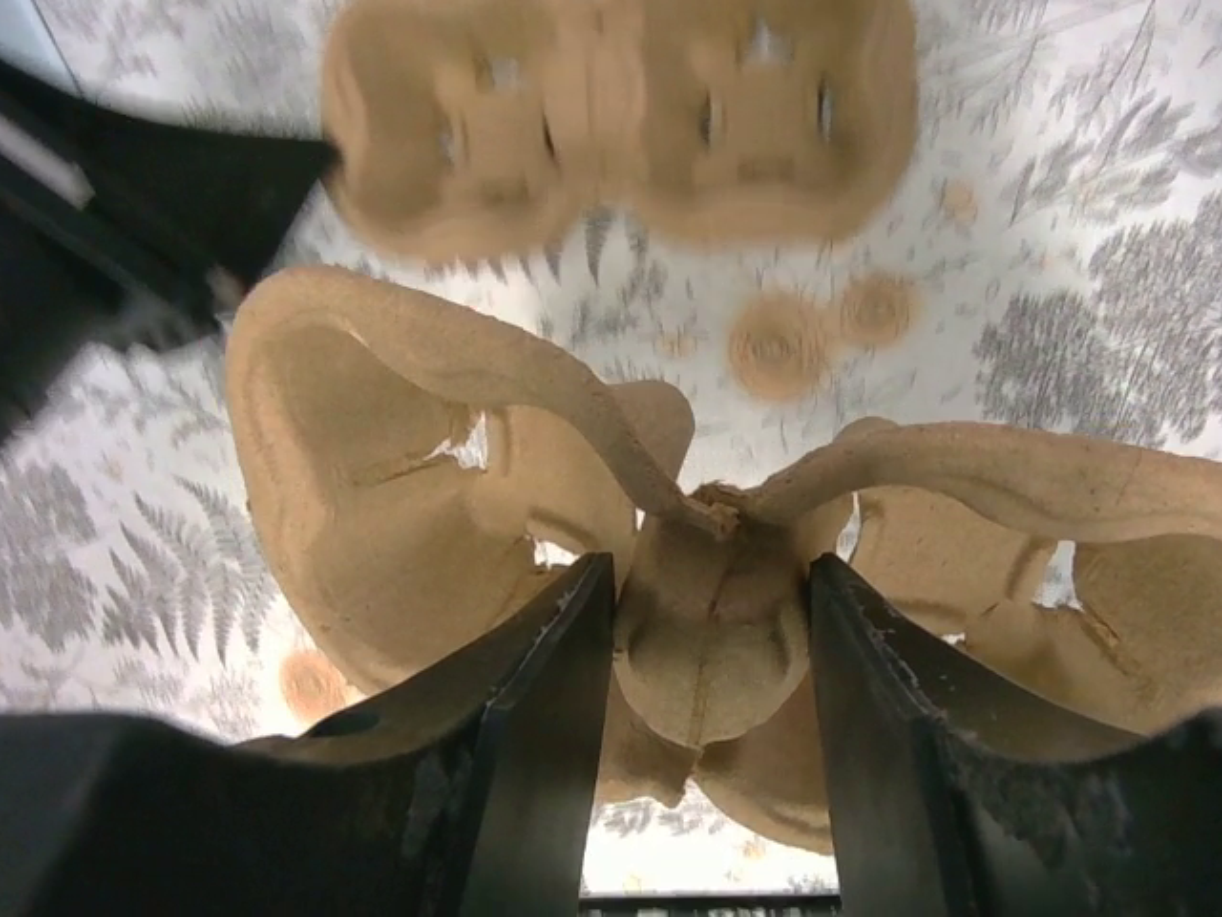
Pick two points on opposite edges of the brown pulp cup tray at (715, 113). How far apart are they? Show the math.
Physical span ≈ 21.9 cm
Opposite edges: (327, 129), (913, 129)
Span in pixels = 913 - 327 = 586 px
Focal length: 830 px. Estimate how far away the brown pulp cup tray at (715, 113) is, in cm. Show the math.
Depth = focal length · physical span / span in pixels = 830 · 21.9 / 586 = 31.0 cm
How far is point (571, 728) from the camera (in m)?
0.102
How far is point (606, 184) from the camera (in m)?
0.335
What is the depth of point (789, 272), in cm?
33.2
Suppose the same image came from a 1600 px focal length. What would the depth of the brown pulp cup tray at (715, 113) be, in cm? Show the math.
Depth = focal length · physical span / span in pixels = 1600 · 21.9 / 586 = 59.8 cm
